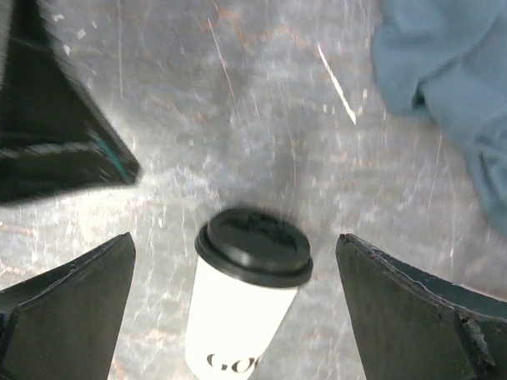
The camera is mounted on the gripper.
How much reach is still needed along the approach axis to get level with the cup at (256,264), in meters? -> 0.035
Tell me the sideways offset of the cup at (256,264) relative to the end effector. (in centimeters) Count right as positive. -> 1.3
